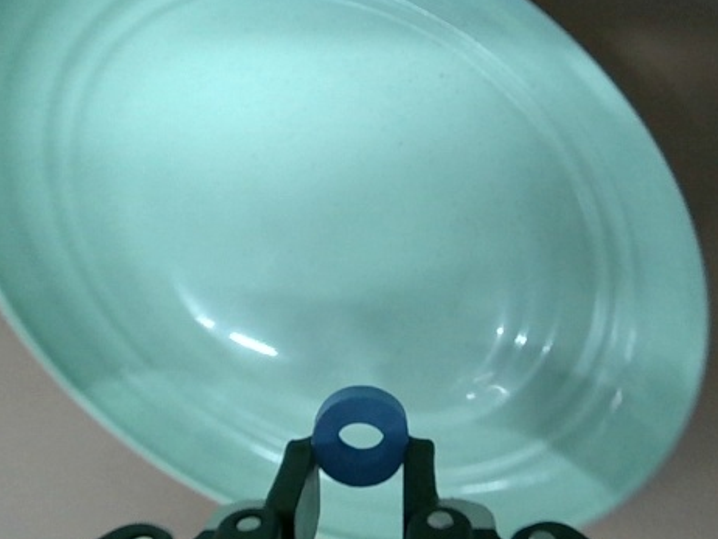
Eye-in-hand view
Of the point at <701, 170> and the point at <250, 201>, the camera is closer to the point at <701, 170>.
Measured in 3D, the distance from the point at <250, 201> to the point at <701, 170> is 108 mm.
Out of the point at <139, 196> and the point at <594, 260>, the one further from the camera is the point at <139, 196>.
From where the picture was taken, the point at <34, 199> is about 173 mm away.
